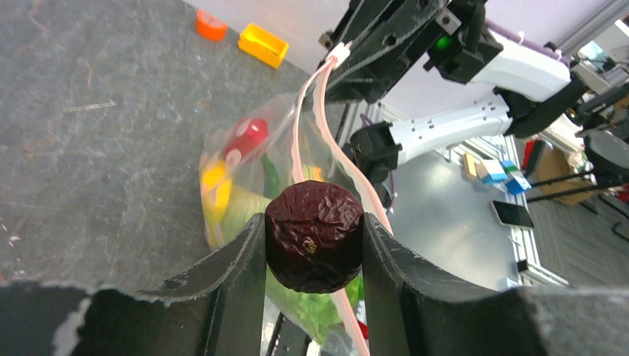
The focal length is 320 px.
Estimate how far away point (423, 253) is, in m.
0.638
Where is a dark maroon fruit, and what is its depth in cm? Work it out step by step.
Location: (313, 216)
Edges: (314, 181), (314, 292)
Size in pixels = 292 - 181 = 111 px
Real size ≈ 4.8 cm
Distance = focal length × real size / size in pixels = 320 × 4.8 / 111 = 13.8 cm
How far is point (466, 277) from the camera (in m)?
0.655
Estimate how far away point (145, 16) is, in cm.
64.4
